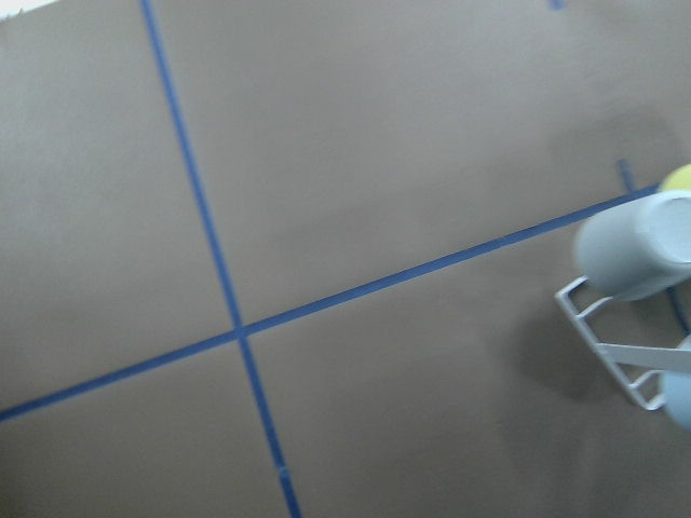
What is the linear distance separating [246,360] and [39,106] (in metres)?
0.35

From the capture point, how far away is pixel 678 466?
45.7cm

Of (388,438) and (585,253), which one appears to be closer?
(585,253)

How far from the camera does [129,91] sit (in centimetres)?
52.3

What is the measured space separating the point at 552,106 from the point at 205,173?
13.95 inches

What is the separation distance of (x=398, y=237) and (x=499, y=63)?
206 mm

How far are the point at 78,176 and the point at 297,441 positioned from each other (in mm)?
347

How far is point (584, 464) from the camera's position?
0.46 metres

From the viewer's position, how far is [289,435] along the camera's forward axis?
1.558 feet

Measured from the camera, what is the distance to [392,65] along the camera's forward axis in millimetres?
513

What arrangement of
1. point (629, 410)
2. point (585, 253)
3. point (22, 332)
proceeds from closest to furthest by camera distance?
1. point (585, 253)
2. point (629, 410)
3. point (22, 332)

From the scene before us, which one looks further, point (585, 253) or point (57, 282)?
point (57, 282)

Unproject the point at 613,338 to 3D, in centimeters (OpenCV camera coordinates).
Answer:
(25.2, 7.2, 47.2)

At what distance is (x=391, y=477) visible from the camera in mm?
466

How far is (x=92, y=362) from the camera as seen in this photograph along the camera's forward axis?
1.611ft

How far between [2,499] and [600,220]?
59.3 centimetres

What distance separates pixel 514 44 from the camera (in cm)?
51.0

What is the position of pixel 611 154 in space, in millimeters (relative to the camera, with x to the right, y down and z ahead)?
(261, -105, 493)

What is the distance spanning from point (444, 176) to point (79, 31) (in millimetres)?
416

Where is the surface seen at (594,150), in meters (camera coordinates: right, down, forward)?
(0.245, -0.110, 0.494)

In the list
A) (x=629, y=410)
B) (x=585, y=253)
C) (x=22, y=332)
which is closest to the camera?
(x=585, y=253)

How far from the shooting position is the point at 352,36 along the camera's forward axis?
0.52 metres
